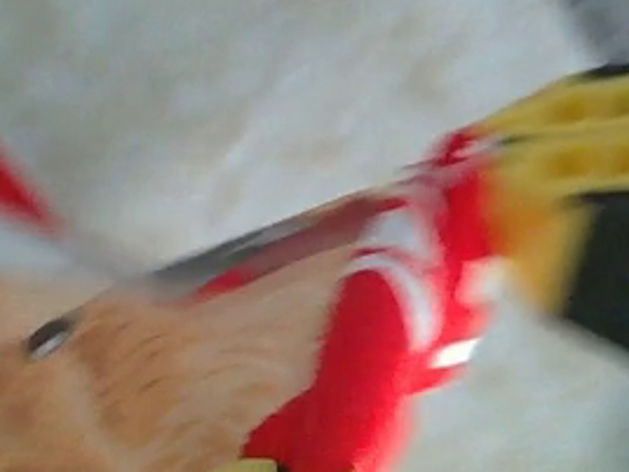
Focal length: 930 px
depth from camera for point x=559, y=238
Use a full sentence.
The camera's distance to point x=559, y=238 comes out to 7.7in.

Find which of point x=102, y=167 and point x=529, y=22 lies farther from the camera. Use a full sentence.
Of point x=102, y=167 and point x=529, y=22, the one farther from the camera is point x=529, y=22.

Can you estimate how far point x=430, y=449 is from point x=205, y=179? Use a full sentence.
The segment joining point x=205, y=179 and point x=430, y=449 has a length of 6.1in.

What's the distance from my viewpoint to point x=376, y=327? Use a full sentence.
From where the picture was taken, point x=376, y=327 is about 4.7in away.

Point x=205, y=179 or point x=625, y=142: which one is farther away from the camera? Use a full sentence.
As for point x=205, y=179 and point x=625, y=142, the farther away is point x=205, y=179.

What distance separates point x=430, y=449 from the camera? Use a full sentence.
Looking through the camera, point x=430, y=449 is about 16.2in away.

